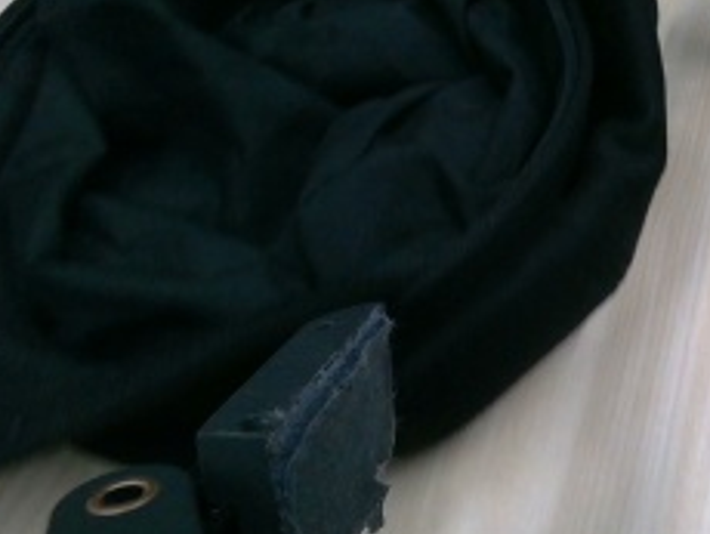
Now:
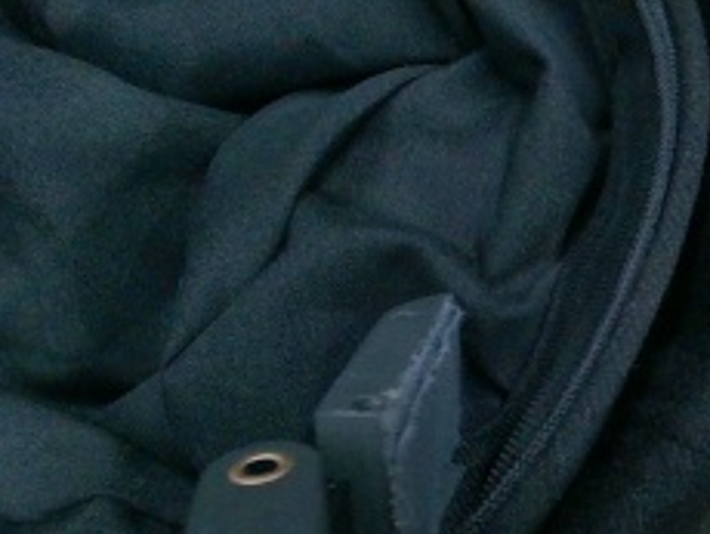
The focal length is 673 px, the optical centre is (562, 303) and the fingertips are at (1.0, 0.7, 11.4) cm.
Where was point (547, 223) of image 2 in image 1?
[511, 157]
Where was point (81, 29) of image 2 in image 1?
[270, 55]
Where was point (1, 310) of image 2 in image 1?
[201, 202]
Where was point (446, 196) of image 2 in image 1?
[456, 143]
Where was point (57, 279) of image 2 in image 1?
[243, 174]
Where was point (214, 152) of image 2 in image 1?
[328, 126]
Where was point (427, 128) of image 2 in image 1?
[448, 110]
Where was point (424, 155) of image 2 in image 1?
[446, 124]
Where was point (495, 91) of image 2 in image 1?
[488, 93]
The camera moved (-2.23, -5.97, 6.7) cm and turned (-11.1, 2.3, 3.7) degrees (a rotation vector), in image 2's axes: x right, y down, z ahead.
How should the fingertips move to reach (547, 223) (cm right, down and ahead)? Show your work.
Same point in image 1: (511, 157)
Lens distortion: small
Without the rotation = (511, 157) rotated by (11.1, -2.3, -3.7) degrees = (465, 17)
Parallax in y = 17 - 223 = -206 px
Pixels from centre = 17 - 303 = -286 px
Depth = (focal length * move down - pixels from centre * move ahead) / parallax = (673 * (-5.97) - (-286) * 6.7) / (-206) = (-4017.81 - (-1916.2)) / (-206) = -2101.61 / (-206) = 10.2 cm
Right of the camera = (x - centre x) * depth / focal length = (547 - 562) * 10.2 / 673 = -0.2 cm
Down from the camera = (y - centre y) * depth / focal length = (223 - 303) * 10.2 / 673 = -1.2 cm
Offset = (right, down, depth) - fingertips = (-0.2, -1.2, 10.2) - (1.0, 0.7, 11.4) = (-1.2, -1.9, -1.2) cm
Would the fingertips close on that exact spot? no
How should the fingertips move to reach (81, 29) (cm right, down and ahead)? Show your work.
Same point in image 1: (270, 55)
Lens distortion: small
Without the rotation = (270, 55) rotated by (11.1, -2.3, -3.7) degrees = (185, -90)
Parallax in y = -90 - 29 = -119 px
Pixels from centre = -90 - 303 = -393 px
Depth = (focal length * move down - pixels from centre * move ahead) / parallax = (673 * (-5.97) - (-393) * 6.7) / (-119) = (-4017.81 - (-2633.1)) / (-119) = -1384.71 / (-119) = 11.6 cm
Right of the camera = (x - centre x) * depth / focal length = (81 - 562) * 11.6 / 673 = -8.3 cm
Down from the camera = (y - centre y) * depth / focal length = (29 - 303) * 11.6 / 673 = -4.7 cm
Offset = (right, down, depth) - fingertips = (-8.3, -4.7, 11.6) - (1.0, 0.7, 11.4) = (-9.3, -5.4, 0.2) cm
Would the fingertips close on that exact spot? no
